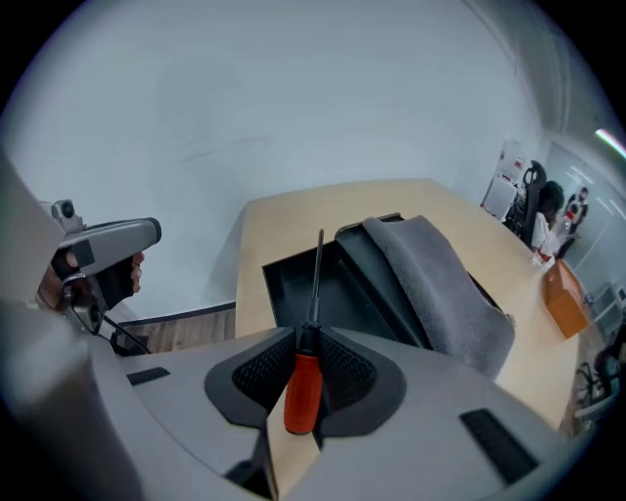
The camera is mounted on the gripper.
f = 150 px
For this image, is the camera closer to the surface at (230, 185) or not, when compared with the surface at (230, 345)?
no
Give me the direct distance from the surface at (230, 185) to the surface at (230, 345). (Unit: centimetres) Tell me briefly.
59.5 centimetres or so.
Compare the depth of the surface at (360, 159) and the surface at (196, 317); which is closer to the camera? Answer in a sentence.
The closer one is the surface at (360, 159).
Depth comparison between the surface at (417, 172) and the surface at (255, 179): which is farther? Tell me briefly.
The surface at (417, 172), I'd say.
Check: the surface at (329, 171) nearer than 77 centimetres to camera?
yes
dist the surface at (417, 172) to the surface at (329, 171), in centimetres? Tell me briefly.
47.7 centimetres
